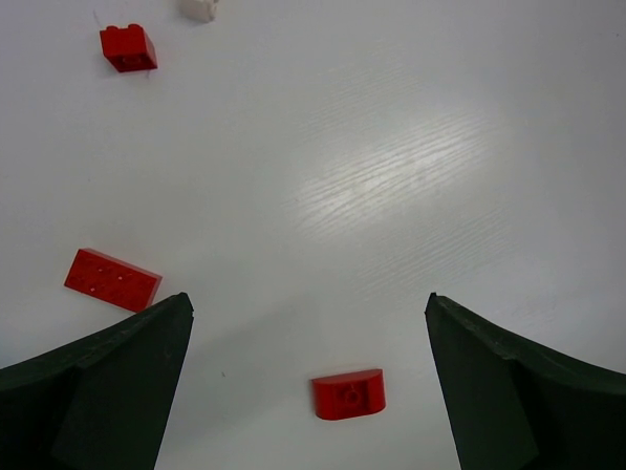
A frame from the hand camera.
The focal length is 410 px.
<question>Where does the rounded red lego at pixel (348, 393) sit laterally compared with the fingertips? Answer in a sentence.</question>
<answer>The lateral offset of the rounded red lego at pixel (348, 393) from the gripper fingertips is 1.0 inches to the right.</answer>
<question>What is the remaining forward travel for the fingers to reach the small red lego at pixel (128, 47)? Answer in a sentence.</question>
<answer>The remaining forward travel before the fingers are even with the small red lego at pixel (128, 47) is 9.2 inches.</answer>
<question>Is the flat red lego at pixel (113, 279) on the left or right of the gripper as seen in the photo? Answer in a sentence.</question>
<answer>The flat red lego at pixel (113, 279) is positioned to the gripper's left.</answer>
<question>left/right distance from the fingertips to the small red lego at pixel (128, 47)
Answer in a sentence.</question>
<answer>In the left-right direction, the small red lego at pixel (128, 47) is displaced from the claw by 5.5 inches to the left.</answer>
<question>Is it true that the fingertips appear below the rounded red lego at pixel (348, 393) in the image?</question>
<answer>No.</answer>
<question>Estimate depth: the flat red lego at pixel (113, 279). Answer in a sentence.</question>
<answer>Along the camera's viewing axis, the flat red lego at pixel (113, 279) is 12.6 inches out.</answer>
